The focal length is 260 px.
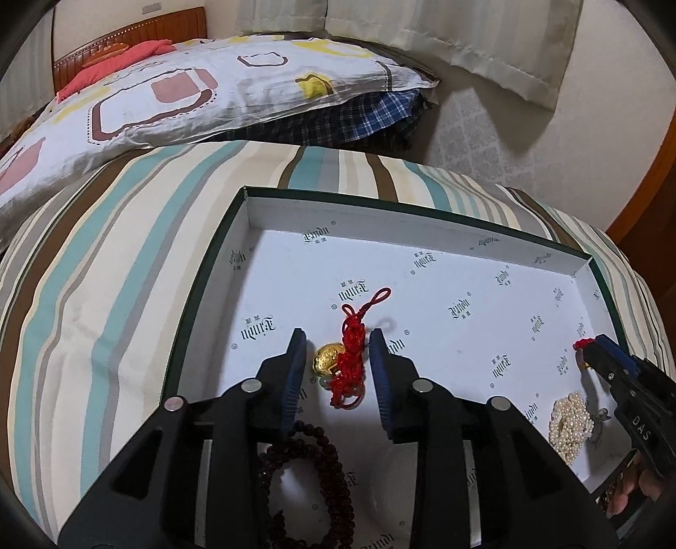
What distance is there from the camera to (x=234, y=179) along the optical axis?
8.09 inches

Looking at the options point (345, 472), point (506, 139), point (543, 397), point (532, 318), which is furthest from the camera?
point (506, 139)

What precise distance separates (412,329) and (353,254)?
0.06m

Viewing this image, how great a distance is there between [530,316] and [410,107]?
61.7cm

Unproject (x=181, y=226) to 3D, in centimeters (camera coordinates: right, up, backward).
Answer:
(-11.8, 3.4, -16.8)

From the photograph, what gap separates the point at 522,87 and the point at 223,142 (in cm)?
68.8

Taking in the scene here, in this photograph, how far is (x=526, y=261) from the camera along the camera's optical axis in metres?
0.19

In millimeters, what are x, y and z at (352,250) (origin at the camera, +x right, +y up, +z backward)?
(10, 15, -174)

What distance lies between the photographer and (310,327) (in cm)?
13.8

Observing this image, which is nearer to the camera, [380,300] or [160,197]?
[380,300]

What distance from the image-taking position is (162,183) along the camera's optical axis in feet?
0.65

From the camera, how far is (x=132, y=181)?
0.650 feet

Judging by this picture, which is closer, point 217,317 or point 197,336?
point 197,336

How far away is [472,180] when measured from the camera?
0.30m

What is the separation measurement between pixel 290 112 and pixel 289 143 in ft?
0.31

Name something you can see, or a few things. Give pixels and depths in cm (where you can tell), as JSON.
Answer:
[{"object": "red-knotted gold charm", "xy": [344, 361], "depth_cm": 11.9}, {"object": "pearl strand", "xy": [568, 422]}, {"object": "striped bed", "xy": [106, 296]}, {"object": "shallow white-lined box lid", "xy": [412, 220], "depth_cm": 16.5}, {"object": "dark bead strand", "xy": [304, 477]}]

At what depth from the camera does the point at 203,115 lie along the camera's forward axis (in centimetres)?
33.7

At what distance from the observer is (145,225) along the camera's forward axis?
16.4cm
